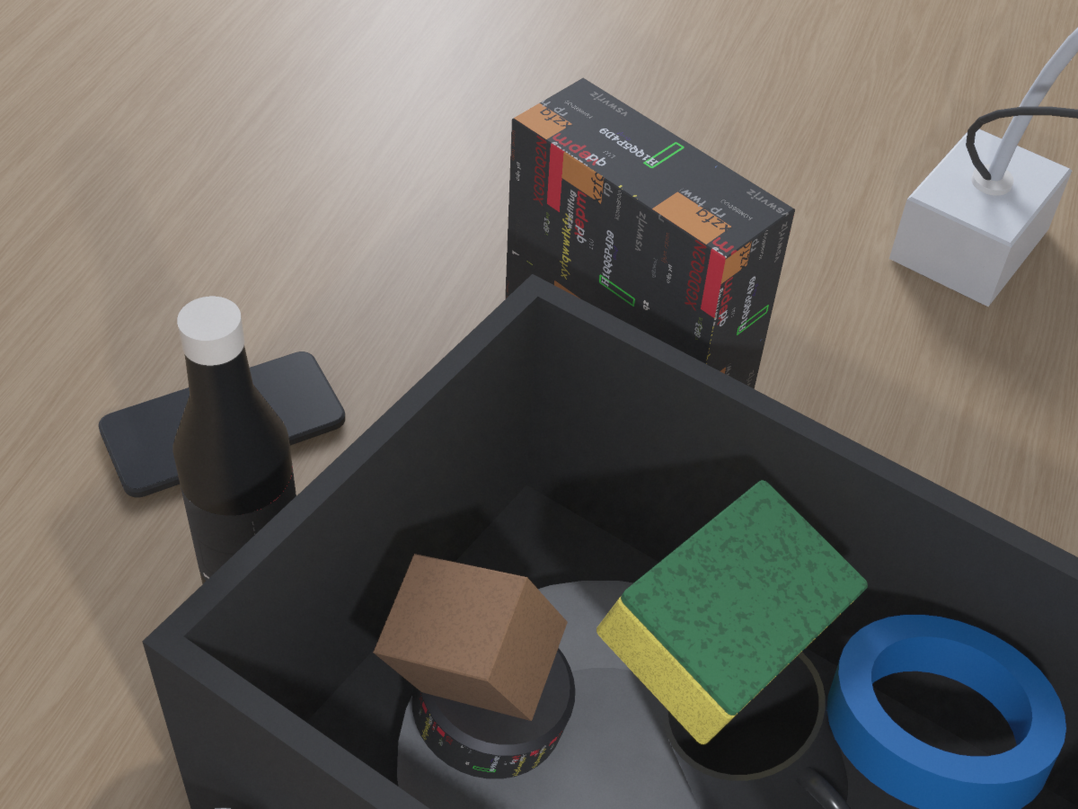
Say the depth of the bottle at pixel [226, 438]. -> About 73.7 cm.
What's the additional depth of the box at pixel [644, 227] compared with the sponge at pixel [729, 609]? -> About 15.4 cm.
From the camera, how far is the point at [561, 606]? -> About 85.3 cm.
which of the point at [817, 15] and the point at [704, 571] does the camera see from farther away -> The point at [817, 15].
Under 170 cm from the camera, the point at [543, 424]? Answer yes or no. -> Yes.
